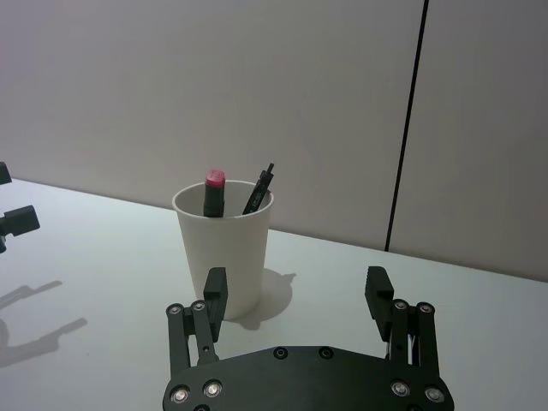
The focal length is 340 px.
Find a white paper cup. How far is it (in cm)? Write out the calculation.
Pixel: (231, 241)
Opposite edges: (184, 243), (264, 254)
Span in pixels = sqrt((264 - 184)^2 + (254 - 243)^2) = 81 px
Physical span: about 7.1 cm
Depth = focal length * physical span / span in pixels = 340 * 7.1 / 81 = 29.8 cm
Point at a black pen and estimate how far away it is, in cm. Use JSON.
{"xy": [261, 187], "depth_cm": 31.1}
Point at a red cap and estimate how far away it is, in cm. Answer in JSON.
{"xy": [216, 175], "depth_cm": 24.2}
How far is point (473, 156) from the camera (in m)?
0.36
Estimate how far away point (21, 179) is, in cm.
65.8
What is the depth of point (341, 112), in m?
0.40
